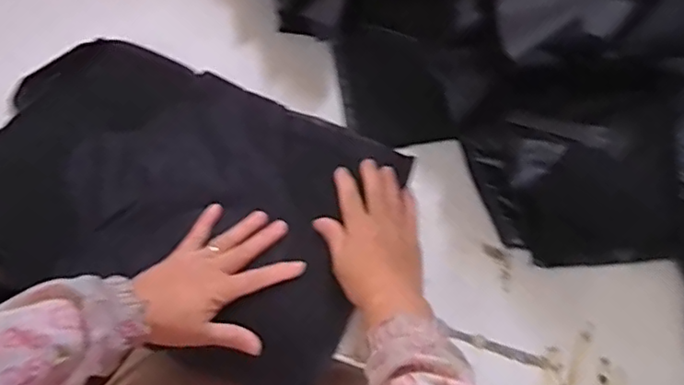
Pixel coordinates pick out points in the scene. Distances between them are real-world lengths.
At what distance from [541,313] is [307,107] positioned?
0.329 meters

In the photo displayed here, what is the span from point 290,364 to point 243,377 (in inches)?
2.00

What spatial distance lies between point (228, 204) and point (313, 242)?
95mm

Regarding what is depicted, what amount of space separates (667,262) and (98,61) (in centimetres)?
63.1

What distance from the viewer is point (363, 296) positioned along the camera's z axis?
519 mm

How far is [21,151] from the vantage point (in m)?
0.635

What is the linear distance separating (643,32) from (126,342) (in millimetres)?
495

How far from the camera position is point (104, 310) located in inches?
18.84

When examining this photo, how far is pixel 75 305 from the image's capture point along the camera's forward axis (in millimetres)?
481

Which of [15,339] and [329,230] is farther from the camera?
[329,230]

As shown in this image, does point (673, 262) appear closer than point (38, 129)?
Yes

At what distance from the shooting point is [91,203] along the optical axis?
60.3cm

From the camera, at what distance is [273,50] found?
2.275ft

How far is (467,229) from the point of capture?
60.0cm

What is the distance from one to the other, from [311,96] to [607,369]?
41.5cm

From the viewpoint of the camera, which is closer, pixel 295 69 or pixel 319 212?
pixel 319 212

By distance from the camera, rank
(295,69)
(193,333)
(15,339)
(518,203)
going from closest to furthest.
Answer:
1. (15,339)
2. (193,333)
3. (518,203)
4. (295,69)

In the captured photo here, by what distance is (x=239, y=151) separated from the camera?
630 millimetres

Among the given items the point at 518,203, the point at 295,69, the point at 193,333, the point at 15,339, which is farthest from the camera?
the point at 295,69

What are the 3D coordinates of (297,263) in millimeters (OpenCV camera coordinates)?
(-43, 70, 581)

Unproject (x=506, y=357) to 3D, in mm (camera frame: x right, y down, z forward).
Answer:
(156, 156, 549)

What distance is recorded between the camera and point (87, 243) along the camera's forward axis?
1.921 feet

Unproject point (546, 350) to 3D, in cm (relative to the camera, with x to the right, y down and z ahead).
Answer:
(19.6, 15.1, 55.3)
